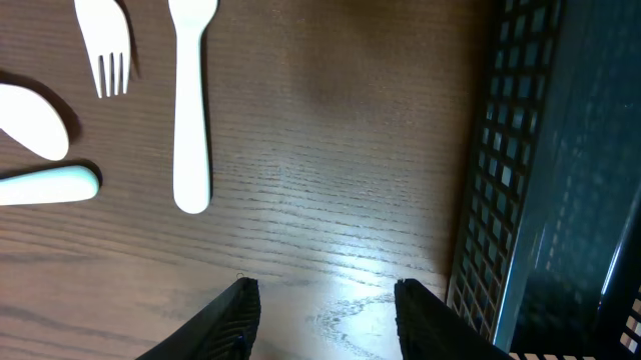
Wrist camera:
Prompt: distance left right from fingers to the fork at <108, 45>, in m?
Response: Left 0.117 m

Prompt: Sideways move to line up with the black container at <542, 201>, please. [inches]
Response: Right 3.0 in

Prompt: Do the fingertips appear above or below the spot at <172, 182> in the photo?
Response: Below

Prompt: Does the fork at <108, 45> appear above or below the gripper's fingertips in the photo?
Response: Above

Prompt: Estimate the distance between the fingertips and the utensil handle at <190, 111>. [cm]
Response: 13.7 cm

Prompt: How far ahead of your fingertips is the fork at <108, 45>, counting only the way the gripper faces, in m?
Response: 0.120 m

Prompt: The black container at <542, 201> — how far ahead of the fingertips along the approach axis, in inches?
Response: 1.0 in

